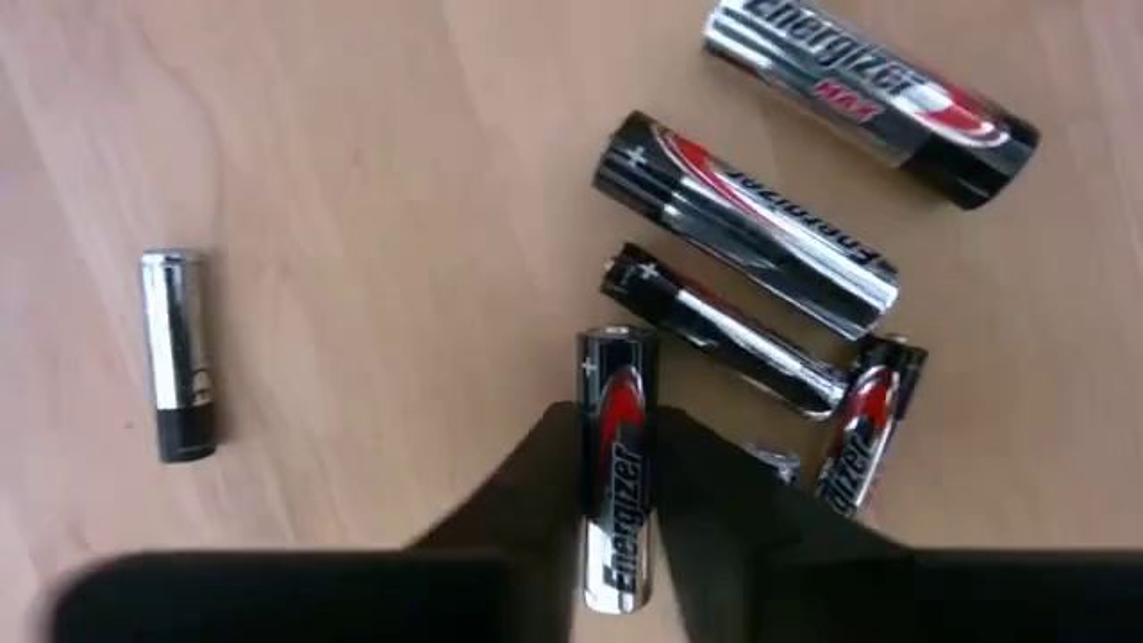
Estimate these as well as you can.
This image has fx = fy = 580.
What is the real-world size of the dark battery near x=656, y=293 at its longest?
3.9 centimetres.
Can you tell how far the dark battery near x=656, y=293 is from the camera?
8.2 centimetres.
